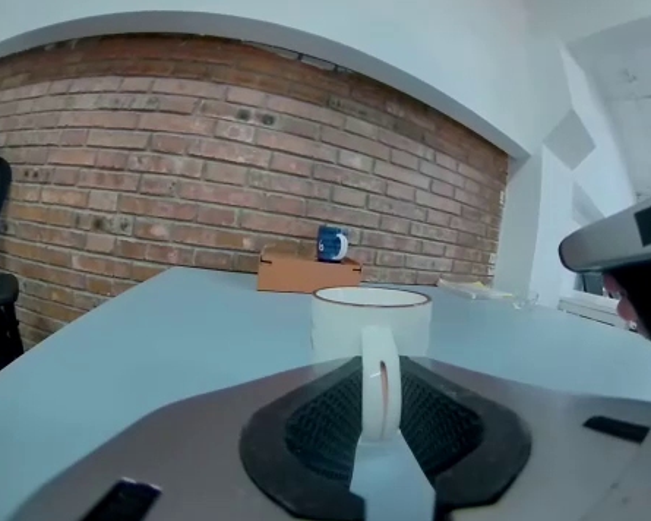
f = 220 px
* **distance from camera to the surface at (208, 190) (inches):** 22.5
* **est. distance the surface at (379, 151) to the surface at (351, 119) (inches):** 5.4
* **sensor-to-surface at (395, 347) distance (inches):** 3.9
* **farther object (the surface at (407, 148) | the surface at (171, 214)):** surface at (407, 148)
